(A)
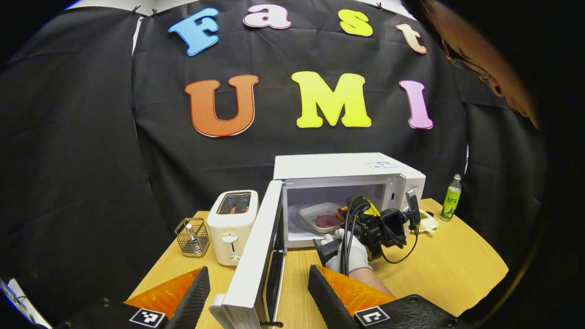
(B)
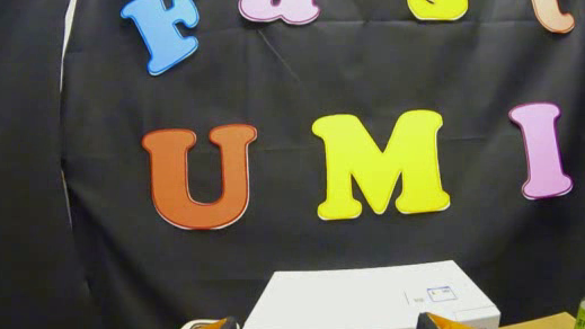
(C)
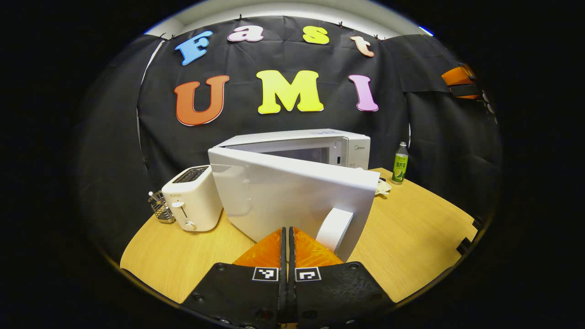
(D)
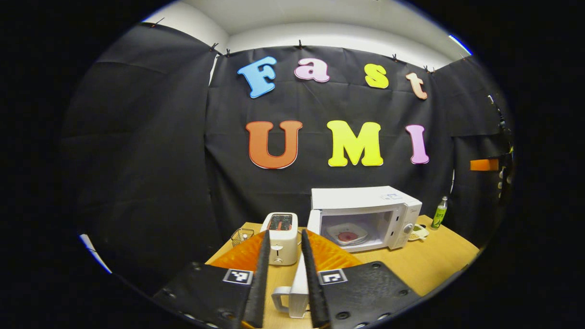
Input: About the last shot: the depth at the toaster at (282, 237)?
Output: Approx. 16.0 inches.
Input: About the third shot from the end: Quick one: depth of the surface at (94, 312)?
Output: Approx. 34.7 inches.
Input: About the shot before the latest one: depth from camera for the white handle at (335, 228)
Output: Approx. 4.4 inches.
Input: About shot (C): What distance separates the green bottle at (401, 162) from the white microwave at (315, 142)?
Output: Approx. 16.4 inches.
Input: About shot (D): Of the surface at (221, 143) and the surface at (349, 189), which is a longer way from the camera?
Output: The surface at (221, 143).
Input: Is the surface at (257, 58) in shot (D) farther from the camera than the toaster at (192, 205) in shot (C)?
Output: Yep.
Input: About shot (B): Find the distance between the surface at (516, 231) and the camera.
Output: Approx. 32.0 inches.
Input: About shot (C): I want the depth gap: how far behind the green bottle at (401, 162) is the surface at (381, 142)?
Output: Approx. 13.5 inches.
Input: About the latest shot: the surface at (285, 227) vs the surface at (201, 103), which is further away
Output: The surface at (201, 103).
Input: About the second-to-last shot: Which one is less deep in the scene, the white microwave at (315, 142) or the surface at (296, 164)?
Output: The surface at (296, 164).
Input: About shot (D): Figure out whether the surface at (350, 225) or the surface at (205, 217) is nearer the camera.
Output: The surface at (350, 225).
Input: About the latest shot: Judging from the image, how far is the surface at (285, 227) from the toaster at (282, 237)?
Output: Approx. 2.5 inches.
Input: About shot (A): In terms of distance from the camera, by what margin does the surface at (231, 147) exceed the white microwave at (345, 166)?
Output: Approx. 9.4 inches.
